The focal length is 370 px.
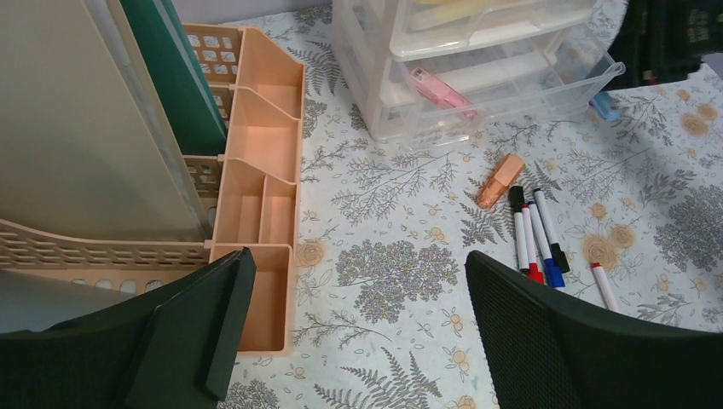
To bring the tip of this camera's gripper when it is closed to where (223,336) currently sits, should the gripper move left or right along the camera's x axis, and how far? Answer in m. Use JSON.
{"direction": "left", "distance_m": 0.042}

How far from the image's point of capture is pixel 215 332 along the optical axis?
0.362ft

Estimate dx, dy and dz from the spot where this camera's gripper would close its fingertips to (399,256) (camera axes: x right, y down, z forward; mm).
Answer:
(41, 34, 249)

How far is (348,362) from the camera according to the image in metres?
0.350

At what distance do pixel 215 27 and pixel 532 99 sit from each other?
0.358 metres

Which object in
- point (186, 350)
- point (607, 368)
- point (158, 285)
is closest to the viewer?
point (607, 368)

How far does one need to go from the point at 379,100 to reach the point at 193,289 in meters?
0.329

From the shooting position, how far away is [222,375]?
0.116 m

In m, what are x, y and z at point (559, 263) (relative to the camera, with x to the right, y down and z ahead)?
(0.216, 0.061, 0.400)

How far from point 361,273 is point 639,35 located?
15.28 inches

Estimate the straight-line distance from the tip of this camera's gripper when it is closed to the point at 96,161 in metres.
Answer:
0.196

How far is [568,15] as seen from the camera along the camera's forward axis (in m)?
0.371

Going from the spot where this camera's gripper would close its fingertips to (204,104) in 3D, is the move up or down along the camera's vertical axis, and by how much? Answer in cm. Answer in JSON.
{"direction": "up", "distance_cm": 10.0}

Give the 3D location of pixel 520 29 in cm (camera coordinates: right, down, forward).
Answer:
(15.4, -17.5, 35.6)

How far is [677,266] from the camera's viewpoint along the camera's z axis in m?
0.429

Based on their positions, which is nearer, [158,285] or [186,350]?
[186,350]

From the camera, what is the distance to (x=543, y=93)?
41.6 centimetres

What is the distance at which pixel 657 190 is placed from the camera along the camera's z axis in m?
0.469

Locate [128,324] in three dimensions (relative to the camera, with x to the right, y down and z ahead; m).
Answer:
(-0.047, 0.023, 0.072)

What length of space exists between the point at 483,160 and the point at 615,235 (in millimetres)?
180

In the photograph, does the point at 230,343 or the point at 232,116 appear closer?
the point at 230,343

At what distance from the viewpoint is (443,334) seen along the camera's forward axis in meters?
0.370

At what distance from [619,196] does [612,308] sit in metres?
0.152

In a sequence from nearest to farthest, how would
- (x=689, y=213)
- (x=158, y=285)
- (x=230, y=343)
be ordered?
(x=230, y=343) → (x=158, y=285) → (x=689, y=213)

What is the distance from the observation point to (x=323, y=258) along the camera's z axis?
388mm

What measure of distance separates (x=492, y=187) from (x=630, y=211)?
0.185m

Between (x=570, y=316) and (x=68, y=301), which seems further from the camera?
(x=68, y=301)
